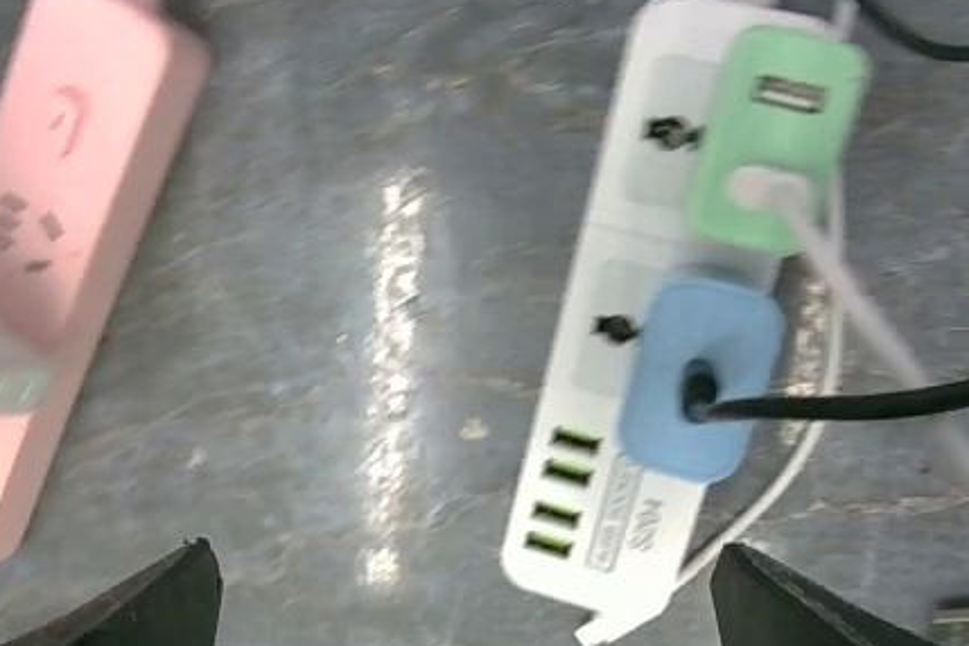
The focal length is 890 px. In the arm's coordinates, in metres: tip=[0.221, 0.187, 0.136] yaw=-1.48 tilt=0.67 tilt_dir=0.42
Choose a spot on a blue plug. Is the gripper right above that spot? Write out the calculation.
Blue plug: pixel (719, 326)
Where the gripper would land: (557, 439)
Offset right in the image: about 0.040 m
Offset up in the image: about 0.035 m
Image right, in the arm's axes = (cos(yaw), sin(yaw)) = (cos(-1.48), sin(-1.48)) = (0.091, -0.996)
Image up, in the arm's axes = (-sin(yaw), cos(yaw)) = (0.996, 0.091)
Move = offset right * image right + offset up * image up = 0.040 * (0.091, -0.996) + 0.035 * (0.996, 0.091) = (0.038, -0.037) m
Target = tip + move = (0.221, 0.187) + (0.038, -0.037) = (0.259, 0.150) m
Distance to move = sqrt(0.038^2 + (-0.037)^2) = 0.053 m
Lined up (within 0.02 m)? 0.053 >= 0.02, so no
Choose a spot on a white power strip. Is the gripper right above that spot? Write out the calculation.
White power strip: pixel (599, 529)
Where the gripper would land: (557, 439)
Offset right in the image: about 0.012 m
Offset up in the image: about -0.025 m
Image right, in the arm's axes = (cos(yaw), sin(yaw)) = (cos(-1.48), sin(-1.48)) = (0.091, -0.996)
Image up, in the arm's axes = (-sin(yaw), cos(yaw)) = (0.996, 0.091)
Move = offset right * image right + offset up * image up = 0.012 * (0.091, -0.996) + (-0.025) * (0.996, 0.091) = (-0.024, -0.014) m
Target = tip + move = (0.221, 0.187) + (-0.024, -0.014) = (0.197, 0.173) m
Distance to move = sqrt((-0.024)^2 + (-0.014)^2) = 0.028 m
Lined up (within 0.02 m)? 0.028 >= 0.02, so no
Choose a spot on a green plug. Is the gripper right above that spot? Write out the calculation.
Green plug: pixel (793, 84)
Where the gripper would land: (557, 439)
Offset right in the image: about 0.052 m
Offset up in the image: about 0.081 m
Image right, in the arm's axes = (cos(yaw), sin(yaw)) = (cos(-1.48), sin(-1.48)) = (0.091, -0.996)
Image up, in the arm's axes = (-sin(yaw), cos(yaw)) = (0.996, 0.091)
Move = offset right * image right + offset up * image up = 0.052 * (0.091, -0.996) + 0.081 * (0.996, 0.091) = (0.085, -0.044) m
Target = tip + move = (0.221, 0.187) + (0.085, -0.044) = (0.306, 0.143) m
Distance to move = sqrt(0.085^2 + (-0.044)^2) = 0.096 m
Lined up (within 0.02 m)? 0.096 >= 0.02, so no
